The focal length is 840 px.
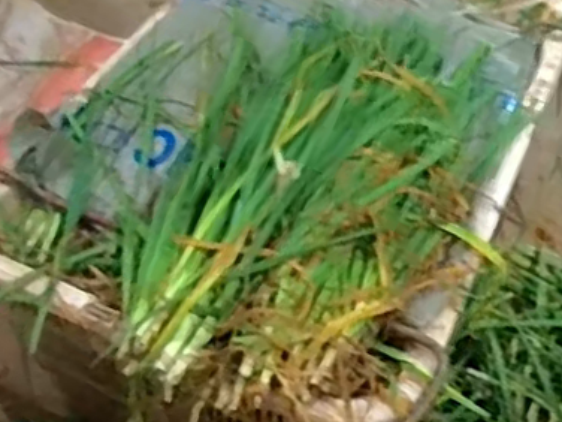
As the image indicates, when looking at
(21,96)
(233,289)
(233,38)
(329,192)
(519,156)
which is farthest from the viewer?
(21,96)

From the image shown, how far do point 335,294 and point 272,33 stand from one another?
1.273 ft

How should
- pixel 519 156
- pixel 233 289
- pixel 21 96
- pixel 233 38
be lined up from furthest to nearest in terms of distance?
pixel 21 96
pixel 233 38
pixel 519 156
pixel 233 289

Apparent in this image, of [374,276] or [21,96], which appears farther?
[21,96]

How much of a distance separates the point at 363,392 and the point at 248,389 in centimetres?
9.4

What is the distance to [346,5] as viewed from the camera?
42.10 inches

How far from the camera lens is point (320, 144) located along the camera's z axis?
0.82 meters

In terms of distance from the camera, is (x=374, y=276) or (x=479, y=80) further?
(x=479, y=80)

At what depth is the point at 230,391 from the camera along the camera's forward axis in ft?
2.23

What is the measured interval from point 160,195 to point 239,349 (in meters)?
0.23

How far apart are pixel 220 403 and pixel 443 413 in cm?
39.5

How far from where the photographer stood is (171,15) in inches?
40.60

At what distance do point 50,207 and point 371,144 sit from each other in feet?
1.08

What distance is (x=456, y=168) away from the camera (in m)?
0.87

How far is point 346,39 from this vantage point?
954 millimetres

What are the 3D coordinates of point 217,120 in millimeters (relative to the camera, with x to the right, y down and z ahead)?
(-66, -94, 875)

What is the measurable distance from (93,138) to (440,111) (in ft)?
1.23

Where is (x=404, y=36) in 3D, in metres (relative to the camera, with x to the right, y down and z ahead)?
(0.142, -0.201, 0.974)

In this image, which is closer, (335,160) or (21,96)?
(335,160)

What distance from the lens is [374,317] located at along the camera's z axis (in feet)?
2.32

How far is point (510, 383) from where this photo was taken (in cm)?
98.6

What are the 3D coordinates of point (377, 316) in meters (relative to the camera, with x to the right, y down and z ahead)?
(0.081, 0.088, 0.707)

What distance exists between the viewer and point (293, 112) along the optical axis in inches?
33.80
